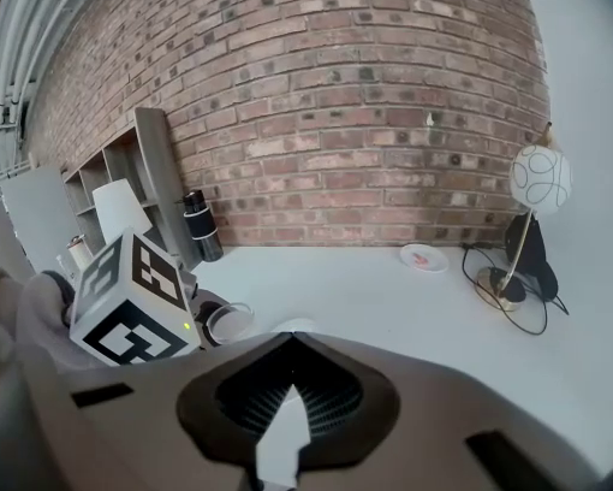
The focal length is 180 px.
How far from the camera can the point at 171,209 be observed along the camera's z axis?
1.759 ft

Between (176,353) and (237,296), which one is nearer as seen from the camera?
(176,353)

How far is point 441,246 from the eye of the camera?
56.5 centimetres

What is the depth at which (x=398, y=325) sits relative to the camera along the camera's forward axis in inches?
13.44

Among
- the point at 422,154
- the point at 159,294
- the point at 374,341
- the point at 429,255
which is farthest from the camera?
the point at 429,255

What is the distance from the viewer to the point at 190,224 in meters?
0.53

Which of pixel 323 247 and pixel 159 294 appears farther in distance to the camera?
pixel 323 247

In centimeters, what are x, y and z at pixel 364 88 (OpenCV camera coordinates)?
(15.8, -40.7, 38.1)

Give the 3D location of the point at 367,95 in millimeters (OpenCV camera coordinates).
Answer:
(165, -390, 390)

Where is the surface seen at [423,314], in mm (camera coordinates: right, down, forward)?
(258, 150, 353)

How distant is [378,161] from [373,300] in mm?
371

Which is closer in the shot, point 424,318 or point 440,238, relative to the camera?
point 424,318

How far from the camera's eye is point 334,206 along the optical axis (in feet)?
1.84

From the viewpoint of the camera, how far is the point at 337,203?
21.83 inches

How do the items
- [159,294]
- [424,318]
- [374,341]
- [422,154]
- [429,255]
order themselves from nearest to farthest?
[159,294] < [374,341] < [424,318] < [422,154] < [429,255]

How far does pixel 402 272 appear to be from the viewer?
1.575ft

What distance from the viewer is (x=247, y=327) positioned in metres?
0.18

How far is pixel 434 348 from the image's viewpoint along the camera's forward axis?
28.1cm

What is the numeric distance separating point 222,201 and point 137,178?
0.45 meters

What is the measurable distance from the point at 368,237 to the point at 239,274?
1.415 ft

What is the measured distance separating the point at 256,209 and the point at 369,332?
49.9 cm

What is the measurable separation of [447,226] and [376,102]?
1.442 feet

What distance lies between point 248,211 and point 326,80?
18.46 inches
